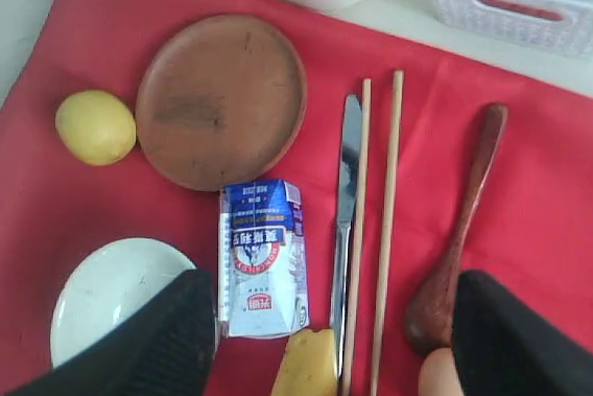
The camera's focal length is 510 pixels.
Would the lemon survive a crop that discards the left half of the image?

No

If this photo were flipped top to bottom, which half would the lemon appear in, right or left?

Left

